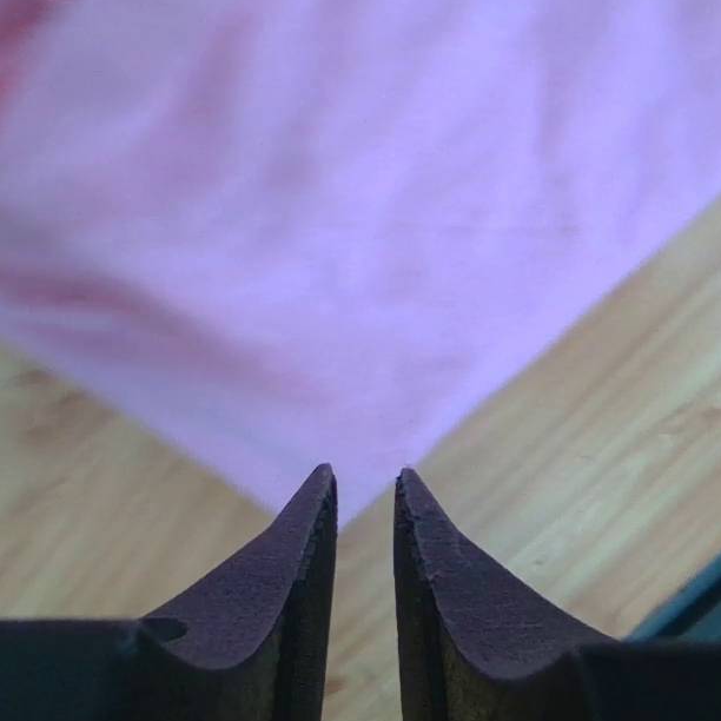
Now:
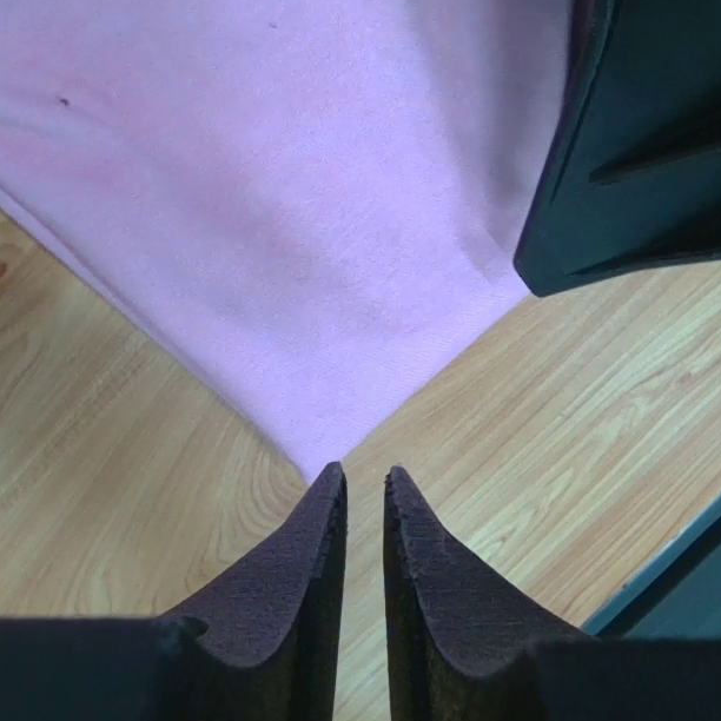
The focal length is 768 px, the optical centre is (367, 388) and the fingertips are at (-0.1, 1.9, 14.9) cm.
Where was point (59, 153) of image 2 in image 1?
[78, 331]
